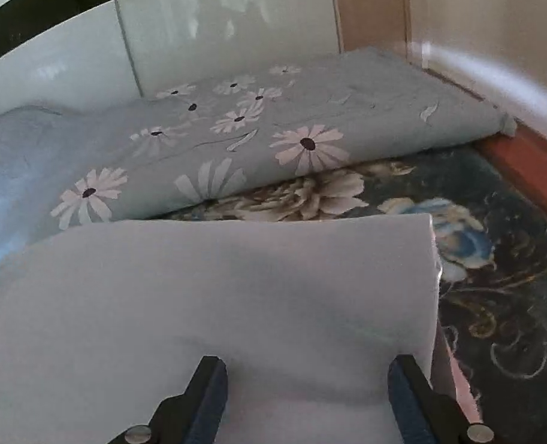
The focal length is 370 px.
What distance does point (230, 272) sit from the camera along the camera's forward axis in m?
0.152

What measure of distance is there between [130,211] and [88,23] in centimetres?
147.5

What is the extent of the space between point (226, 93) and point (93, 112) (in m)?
0.723

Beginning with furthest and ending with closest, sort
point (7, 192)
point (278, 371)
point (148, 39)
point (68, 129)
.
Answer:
point (148, 39) > point (68, 129) > point (7, 192) > point (278, 371)

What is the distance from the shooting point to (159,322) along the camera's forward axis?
0.469ft

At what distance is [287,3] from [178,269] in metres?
1.838

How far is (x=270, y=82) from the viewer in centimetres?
124.8

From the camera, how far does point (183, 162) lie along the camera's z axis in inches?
28.81

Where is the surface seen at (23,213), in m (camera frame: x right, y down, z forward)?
(-0.615, -0.042, 0.756)

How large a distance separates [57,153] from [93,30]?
2.800 ft

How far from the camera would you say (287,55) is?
1.779 metres

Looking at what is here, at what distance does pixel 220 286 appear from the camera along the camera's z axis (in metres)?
0.149

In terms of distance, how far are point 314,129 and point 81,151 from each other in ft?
2.563

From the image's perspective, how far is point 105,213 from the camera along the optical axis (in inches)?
26.43

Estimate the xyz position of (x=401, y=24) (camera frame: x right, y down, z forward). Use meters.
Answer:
(1.149, -1.928, 3.001)

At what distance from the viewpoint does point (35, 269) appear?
188 millimetres

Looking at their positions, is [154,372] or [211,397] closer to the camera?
[211,397]

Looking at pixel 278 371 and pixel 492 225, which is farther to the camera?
pixel 492 225

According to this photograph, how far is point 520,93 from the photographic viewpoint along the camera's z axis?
6.019 ft

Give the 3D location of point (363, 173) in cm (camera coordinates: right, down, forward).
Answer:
(16.4, -9.2, 65.8)

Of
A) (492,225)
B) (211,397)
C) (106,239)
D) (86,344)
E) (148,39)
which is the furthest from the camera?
(148,39)

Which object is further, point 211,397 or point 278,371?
point 278,371

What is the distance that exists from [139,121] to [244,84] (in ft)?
1.312
